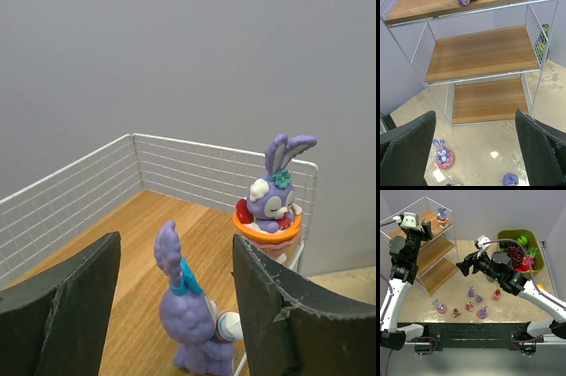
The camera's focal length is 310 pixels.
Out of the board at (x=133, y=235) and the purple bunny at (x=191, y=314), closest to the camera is the purple bunny.
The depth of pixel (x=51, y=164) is 53 centimetres.
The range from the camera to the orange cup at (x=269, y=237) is 21 centimetres.
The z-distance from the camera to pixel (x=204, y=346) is 16 centimetres.
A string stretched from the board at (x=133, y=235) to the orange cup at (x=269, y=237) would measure 14 centimetres.
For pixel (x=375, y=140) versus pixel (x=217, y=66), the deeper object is pixel (x=375, y=140).
